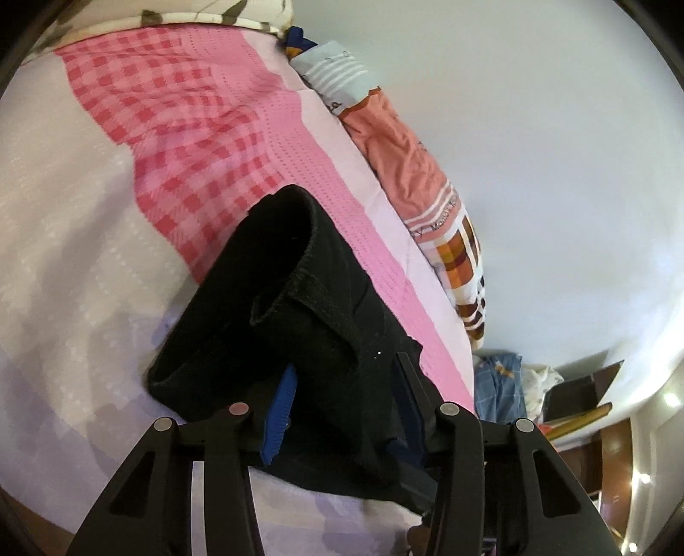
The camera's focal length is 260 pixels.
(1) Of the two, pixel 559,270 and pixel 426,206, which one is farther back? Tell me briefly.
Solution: Pixel 559,270 is the farther one.
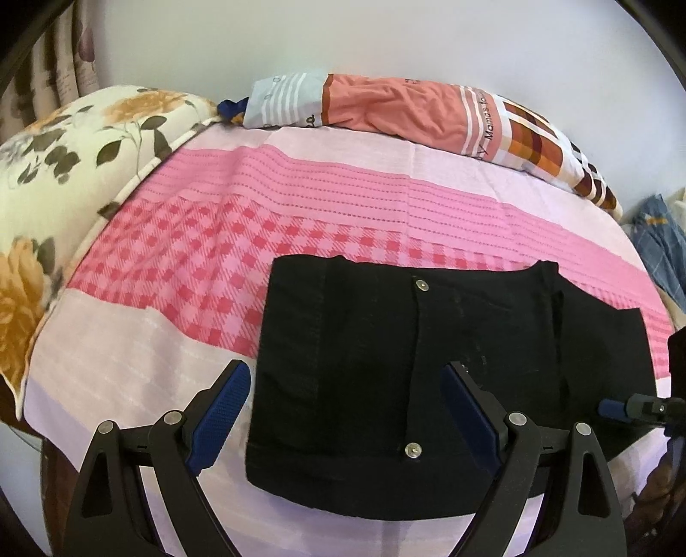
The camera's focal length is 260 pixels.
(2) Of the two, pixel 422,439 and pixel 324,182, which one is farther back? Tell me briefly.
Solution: Pixel 324,182 is the farther one.
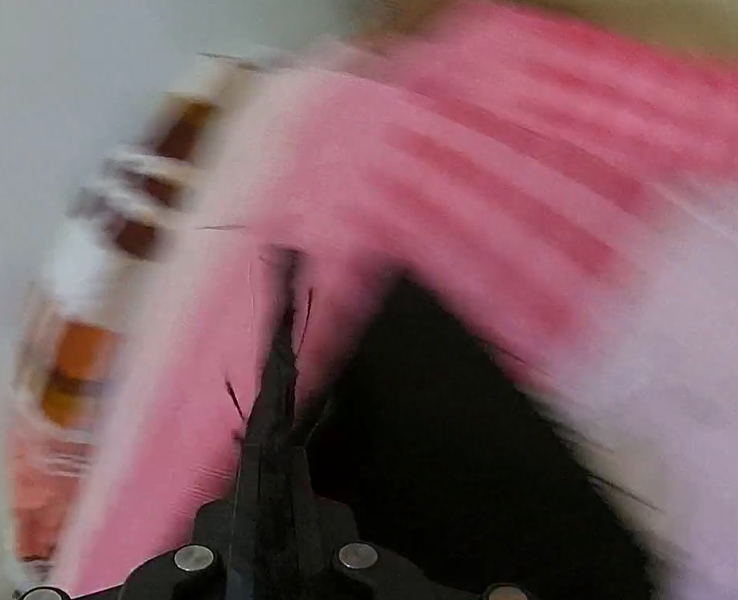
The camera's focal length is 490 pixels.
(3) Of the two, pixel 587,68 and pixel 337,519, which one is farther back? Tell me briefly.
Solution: Pixel 587,68 is the farther one.
